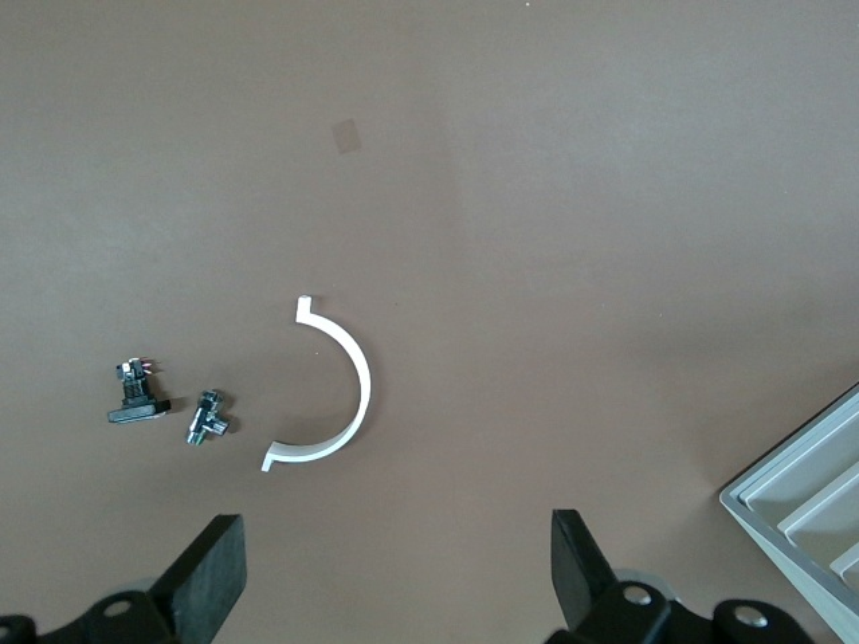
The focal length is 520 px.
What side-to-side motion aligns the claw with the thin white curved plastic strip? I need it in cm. left: 15.3
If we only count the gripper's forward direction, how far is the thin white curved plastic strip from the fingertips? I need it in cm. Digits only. 38.7
